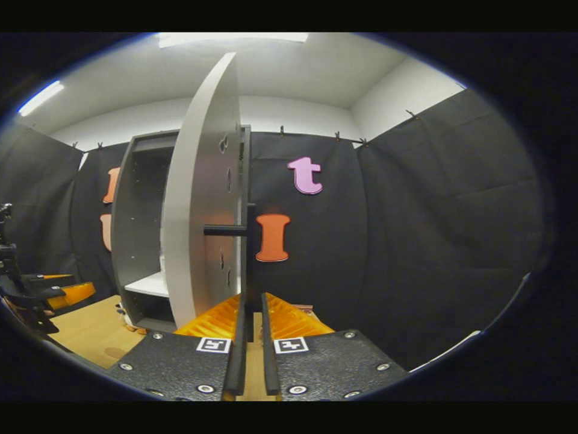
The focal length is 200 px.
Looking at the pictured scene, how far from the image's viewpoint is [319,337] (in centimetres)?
6.7

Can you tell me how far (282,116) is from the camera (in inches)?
73.85

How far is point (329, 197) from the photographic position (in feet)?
3.63

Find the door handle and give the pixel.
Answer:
(248, 241)

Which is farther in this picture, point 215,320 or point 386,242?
point 386,242

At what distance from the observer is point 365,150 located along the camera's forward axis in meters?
1.15

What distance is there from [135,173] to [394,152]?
123.5 centimetres

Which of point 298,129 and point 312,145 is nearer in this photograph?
point 312,145

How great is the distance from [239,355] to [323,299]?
1094 mm

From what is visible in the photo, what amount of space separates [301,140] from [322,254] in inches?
31.44

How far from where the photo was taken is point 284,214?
3.466ft

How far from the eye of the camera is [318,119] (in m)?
1.95

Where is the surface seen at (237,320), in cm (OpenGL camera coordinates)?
(-2.6, -6.6, -9.1)

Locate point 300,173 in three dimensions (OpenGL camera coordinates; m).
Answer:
(0.075, 0.286, -1.108)

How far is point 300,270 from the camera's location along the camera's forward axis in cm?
102.1

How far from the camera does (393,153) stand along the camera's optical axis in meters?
0.94

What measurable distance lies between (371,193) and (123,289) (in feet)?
4.24
